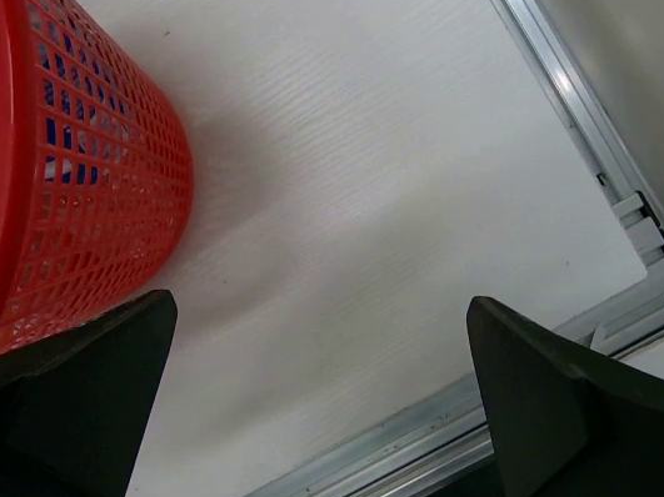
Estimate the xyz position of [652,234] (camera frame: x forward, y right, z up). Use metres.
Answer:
(0.313, 0.209, 0.009)

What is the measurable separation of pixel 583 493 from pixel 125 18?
0.365 metres

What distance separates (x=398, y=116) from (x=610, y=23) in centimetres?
13.8

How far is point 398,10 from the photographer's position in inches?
12.30

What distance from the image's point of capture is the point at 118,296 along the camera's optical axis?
28.4cm

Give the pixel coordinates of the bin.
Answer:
(78, 181)

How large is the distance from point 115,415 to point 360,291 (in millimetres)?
222

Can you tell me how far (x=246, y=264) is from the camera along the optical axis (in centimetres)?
33.0

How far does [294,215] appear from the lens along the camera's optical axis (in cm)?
32.5

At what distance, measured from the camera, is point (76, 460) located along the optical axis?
9.5 cm

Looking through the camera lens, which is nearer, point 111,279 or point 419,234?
point 111,279

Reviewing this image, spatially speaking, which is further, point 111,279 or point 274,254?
point 274,254

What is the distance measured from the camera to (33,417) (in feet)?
0.267

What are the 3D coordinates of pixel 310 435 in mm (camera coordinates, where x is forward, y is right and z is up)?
(331, -14, -127)

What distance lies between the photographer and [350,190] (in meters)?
0.320

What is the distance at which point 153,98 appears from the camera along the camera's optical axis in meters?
0.254

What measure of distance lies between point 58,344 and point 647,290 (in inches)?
13.17

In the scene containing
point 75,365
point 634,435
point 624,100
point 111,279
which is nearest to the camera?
point 634,435
